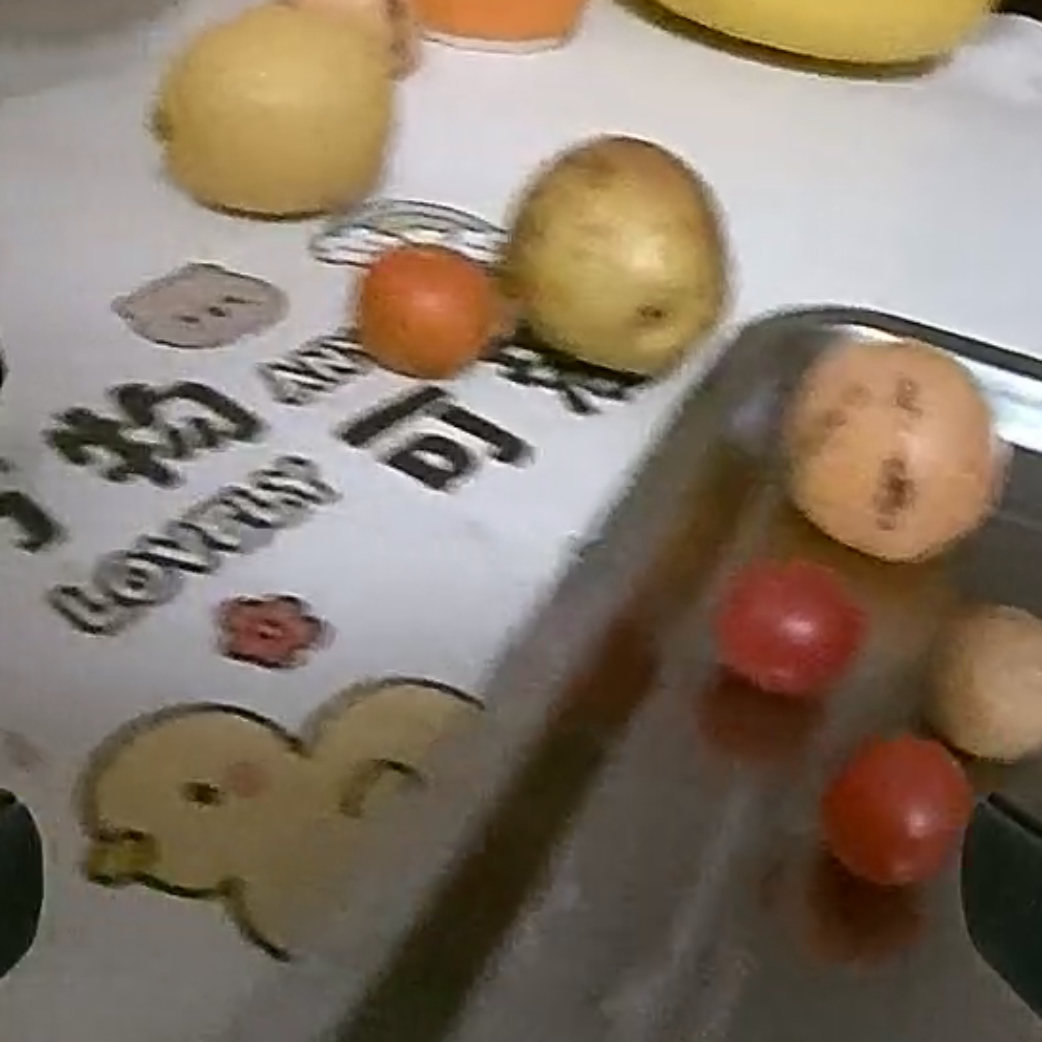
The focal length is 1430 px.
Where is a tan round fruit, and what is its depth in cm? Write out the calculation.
Location: (268, 104)
Edges: (160, 91), (389, 130)
Size in pixels = √((389 − 160)² + (130 − 91)²) = 232 px
True size ≈ 5.9 cm
Distance from the camera = focal length × true size ÷ size in pixels = 1430 × 5.9 ÷ 232 = 36.4 cm
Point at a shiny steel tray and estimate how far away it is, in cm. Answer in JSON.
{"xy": [596, 964], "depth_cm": 19.7}
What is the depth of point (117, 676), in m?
0.23
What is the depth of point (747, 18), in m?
0.53
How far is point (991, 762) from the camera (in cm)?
24.0
